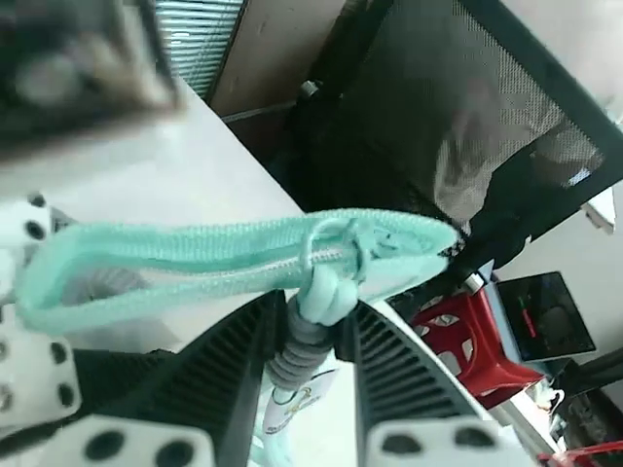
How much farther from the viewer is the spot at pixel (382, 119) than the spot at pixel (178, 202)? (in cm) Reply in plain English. Roughly 36.3 cm.
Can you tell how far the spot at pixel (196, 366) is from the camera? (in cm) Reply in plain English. 9.5 cm.
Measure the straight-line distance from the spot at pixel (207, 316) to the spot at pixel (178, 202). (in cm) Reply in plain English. They're about 10.6 cm apart.
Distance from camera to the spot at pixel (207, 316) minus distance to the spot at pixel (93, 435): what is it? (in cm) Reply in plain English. 26.1 cm behind.
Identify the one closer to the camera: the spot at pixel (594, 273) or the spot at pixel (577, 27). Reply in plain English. Going with the spot at pixel (577, 27).
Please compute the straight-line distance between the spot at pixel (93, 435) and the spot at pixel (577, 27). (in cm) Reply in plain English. They're about 76.5 cm apart.
